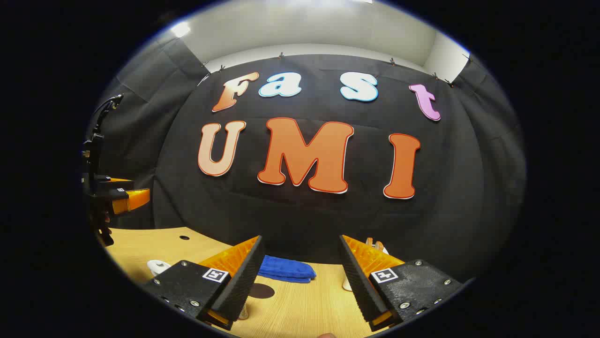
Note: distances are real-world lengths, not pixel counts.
distance from point <304, 109> to point <383, 157> is roughly thirty-six centimetres
In camera coordinates, point <411, 196> has a depth of forty-two centimetres.
From the lens, point <383, 157> is about forty-seven centimetres away.
Point <280, 164> and point <314, 285> sit about forty-seven centimetres from each other.
The camera sees point <418, 101> at a depth of fifty centimetres.
In the comparison between point <304, 109> and point <314, 285>, the closer to the camera is point <314, 285>.
Taking depth into account, point <261, 140> and point <418, 101> are seventy-eight centimetres apart.
